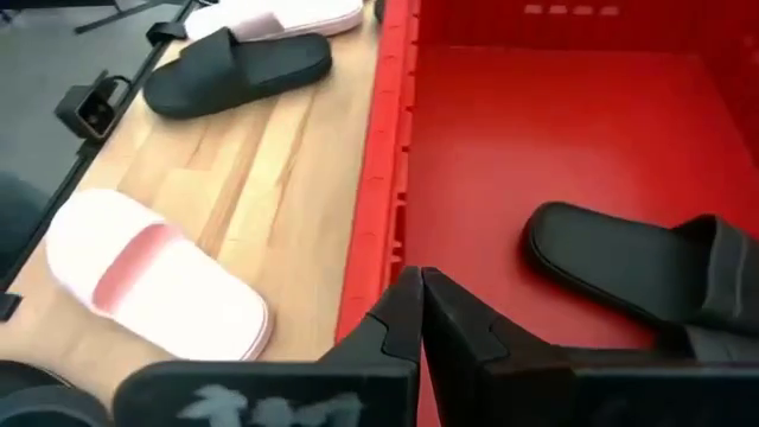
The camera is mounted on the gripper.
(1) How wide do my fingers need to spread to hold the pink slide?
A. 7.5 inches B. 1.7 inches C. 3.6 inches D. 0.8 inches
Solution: C. 3.6 inches
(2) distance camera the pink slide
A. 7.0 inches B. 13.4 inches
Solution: B. 13.4 inches
